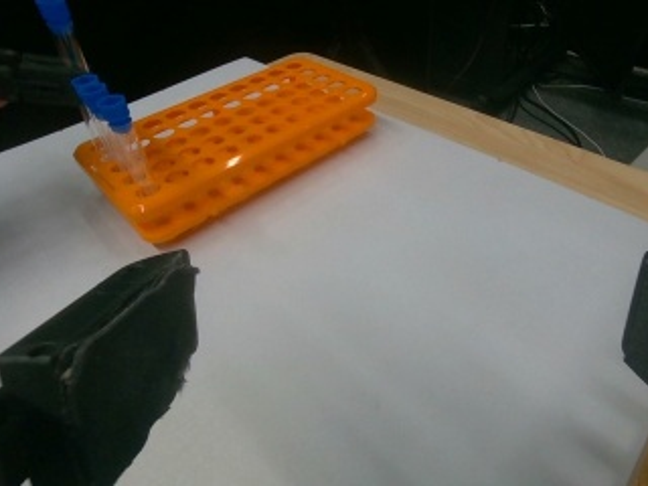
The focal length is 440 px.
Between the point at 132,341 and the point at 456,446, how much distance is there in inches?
7.75

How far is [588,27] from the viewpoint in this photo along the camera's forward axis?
1.579 meters

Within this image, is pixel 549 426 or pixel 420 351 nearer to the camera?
pixel 549 426

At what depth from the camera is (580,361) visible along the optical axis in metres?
0.239

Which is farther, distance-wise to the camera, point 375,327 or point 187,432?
point 375,327

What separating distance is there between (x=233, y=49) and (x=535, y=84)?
125.1cm

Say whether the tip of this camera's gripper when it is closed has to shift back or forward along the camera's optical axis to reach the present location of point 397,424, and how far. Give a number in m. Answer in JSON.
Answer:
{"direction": "forward", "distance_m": 0.118}

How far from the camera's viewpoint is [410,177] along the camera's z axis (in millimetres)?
382

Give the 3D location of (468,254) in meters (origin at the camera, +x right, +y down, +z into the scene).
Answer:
(0.105, 0.008, 0.309)

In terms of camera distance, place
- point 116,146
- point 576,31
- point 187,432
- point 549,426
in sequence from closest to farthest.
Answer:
point 549,426 < point 187,432 < point 116,146 < point 576,31

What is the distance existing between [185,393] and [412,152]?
10.94 inches

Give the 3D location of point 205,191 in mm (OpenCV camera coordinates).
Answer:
(-88, -39, 341)

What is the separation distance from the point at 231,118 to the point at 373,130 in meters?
0.140

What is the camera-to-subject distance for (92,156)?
1.203 ft

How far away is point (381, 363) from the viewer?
0.841 feet

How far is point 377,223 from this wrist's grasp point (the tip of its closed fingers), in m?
0.234

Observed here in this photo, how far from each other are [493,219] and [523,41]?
5.186 ft

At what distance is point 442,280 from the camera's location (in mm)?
295

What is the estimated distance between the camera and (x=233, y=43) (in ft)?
4.308

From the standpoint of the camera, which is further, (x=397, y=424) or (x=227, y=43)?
(x=227, y=43)

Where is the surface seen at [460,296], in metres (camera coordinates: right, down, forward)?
(0.090, 0.035, 0.283)

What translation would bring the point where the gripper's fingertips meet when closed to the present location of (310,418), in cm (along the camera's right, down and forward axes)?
(-2.6, 8.8, 12.7)

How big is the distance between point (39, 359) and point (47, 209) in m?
0.408

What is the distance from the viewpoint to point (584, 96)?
167.5 cm

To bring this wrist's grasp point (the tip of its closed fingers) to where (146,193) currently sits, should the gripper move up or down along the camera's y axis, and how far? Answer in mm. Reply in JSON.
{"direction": "up", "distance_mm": 41}

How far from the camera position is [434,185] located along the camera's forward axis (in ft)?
1.211

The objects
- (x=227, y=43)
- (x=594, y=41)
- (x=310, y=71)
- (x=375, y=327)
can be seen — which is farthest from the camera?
(x=594, y=41)
